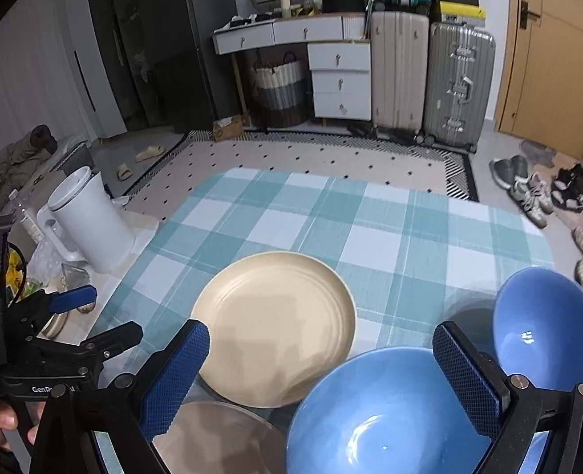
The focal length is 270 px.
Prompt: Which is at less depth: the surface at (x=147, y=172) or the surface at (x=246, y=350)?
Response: Looks like the surface at (x=246, y=350).

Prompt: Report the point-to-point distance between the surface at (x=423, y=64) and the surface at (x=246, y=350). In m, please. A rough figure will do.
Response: About 1.6 meters, straight-line.

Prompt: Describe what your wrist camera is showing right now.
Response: A table with a light checked cloth holds a cream plate, blue and beige dishes and a white jug, with black gripper parts in the foreground and suitcases, drawers and shoes in the room behind.

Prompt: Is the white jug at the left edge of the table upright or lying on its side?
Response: Upright

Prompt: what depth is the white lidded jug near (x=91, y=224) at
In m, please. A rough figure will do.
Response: 0.6 meters.

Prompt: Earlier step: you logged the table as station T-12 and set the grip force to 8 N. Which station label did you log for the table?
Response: T-12

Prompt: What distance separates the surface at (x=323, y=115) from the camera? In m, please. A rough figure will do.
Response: I'd say 1.7 meters.

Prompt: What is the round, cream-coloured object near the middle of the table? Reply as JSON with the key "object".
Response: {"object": "plate"}

